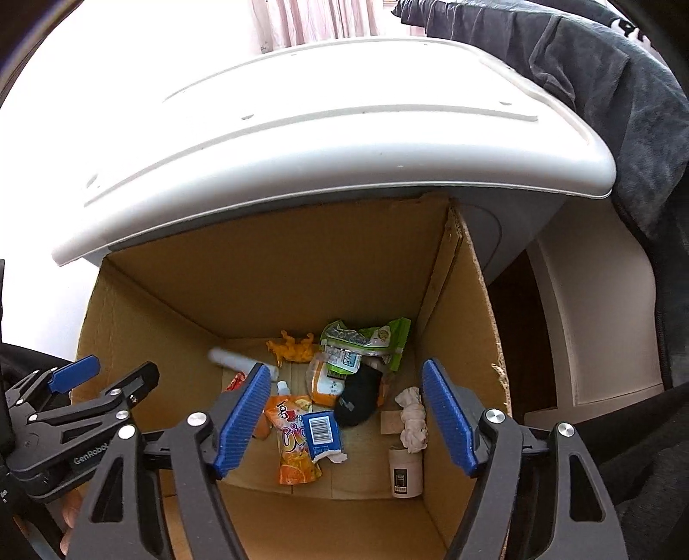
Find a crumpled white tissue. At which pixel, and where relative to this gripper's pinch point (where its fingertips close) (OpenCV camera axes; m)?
(414, 416), offset (0.088, 0.120, 0.193)

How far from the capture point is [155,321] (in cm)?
28.8

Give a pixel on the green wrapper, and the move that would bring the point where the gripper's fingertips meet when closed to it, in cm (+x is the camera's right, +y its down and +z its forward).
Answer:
[366, 338], offset (2.6, 1.9, 24.4)

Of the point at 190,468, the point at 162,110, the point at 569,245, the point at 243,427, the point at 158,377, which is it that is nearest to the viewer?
the point at 190,468

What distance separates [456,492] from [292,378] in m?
0.310

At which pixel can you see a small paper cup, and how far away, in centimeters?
(405, 474), 30.2 centimeters

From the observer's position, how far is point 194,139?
6.75 inches

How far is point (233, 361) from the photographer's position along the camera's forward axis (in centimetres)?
42.8

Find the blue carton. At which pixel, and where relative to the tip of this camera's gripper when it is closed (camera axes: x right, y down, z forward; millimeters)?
(321,431), offset (-38, 149, 209)

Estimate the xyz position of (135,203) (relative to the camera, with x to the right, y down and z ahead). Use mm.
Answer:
(-156, -70, 138)

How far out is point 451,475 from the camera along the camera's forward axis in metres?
0.199

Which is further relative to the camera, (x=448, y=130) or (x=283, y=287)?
(x=283, y=287)

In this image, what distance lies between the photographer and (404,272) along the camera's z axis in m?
0.252

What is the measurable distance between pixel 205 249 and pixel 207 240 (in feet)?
0.048

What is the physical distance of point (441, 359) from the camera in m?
0.243

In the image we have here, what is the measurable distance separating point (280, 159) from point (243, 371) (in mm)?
390

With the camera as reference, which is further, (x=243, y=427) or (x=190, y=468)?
(x=243, y=427)

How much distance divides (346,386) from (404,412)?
90 millimetres

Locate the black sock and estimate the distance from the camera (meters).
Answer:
(360, 399), 0.354 meters

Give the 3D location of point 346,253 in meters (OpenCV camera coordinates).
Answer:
(-0.001, -0.039, 0.221)

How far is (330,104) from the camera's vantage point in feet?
0.520

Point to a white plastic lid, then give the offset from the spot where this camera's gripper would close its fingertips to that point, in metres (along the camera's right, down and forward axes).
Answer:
(323, 142), offset (-0.014, -0.122, -0.003)

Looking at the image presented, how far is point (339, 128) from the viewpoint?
5.12 inches
